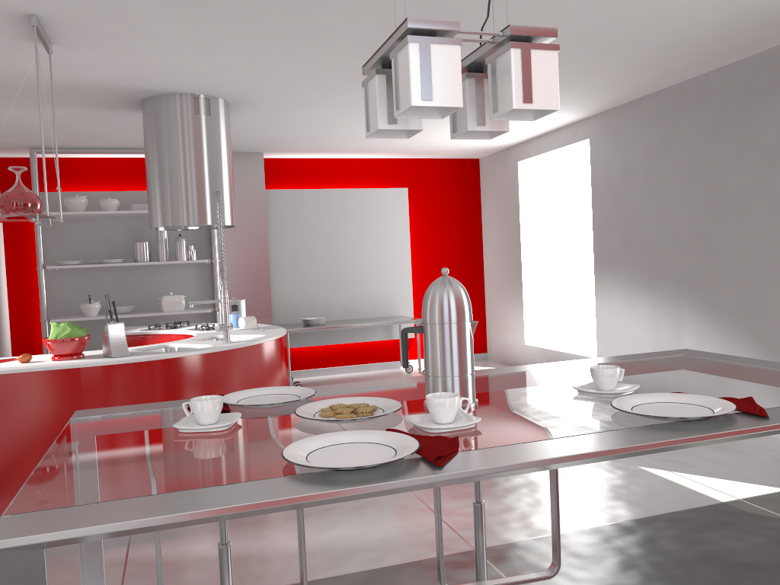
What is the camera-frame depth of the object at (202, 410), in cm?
131.4
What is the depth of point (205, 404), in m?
1.496
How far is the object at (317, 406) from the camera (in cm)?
136.0
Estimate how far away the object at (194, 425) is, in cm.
131.7
